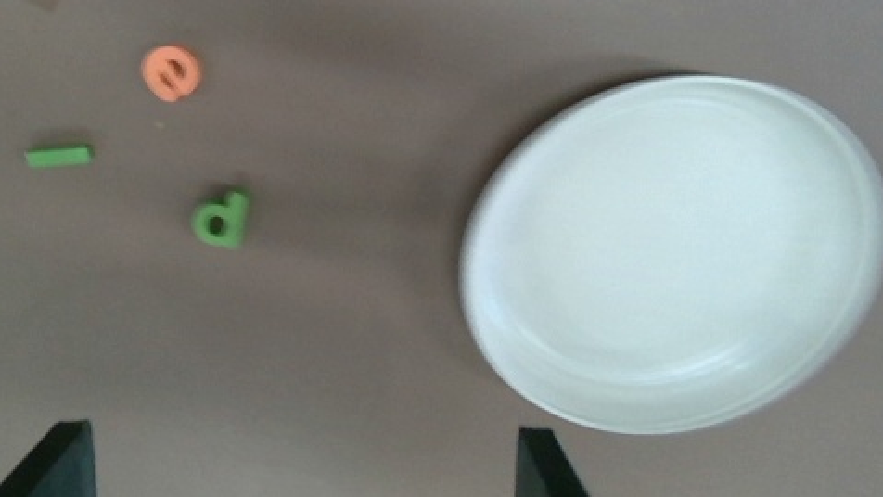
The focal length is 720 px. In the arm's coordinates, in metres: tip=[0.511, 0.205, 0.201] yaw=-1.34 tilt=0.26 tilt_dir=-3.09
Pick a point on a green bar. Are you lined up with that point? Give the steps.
Green bar: at (43, 158)
Going straight down, the gripper lands at: (351, 149)
Gap right in the image ≈ -0.157 m
Gap up in the image ≈ -0.004 m
Image right, in the arm's axes = (cos(yaw), sin(yaw)) = (cos(-1.34), sin(-1.34)) = (0.229, -0.973)
Image up, in the arm's axes = (-sin(yaw), cos(yaw)) = (0.973, 0.229)
Move = gap right * image right + gap up * image up = -0.157 * (0.229, -0.973) + (-0.004) * (0.973, 0.229) = (-0.040, 0.152) m
New position = tip + move = (0.511, 0.205) + (-0.040, 0.152) = (0.471, 0.357) m
Length of the move = sqrt((-0.040)^2 + 0.152^2) = 0.157 m
Lined up (within 0.02 m)? 0.157 >= 0.02, so no
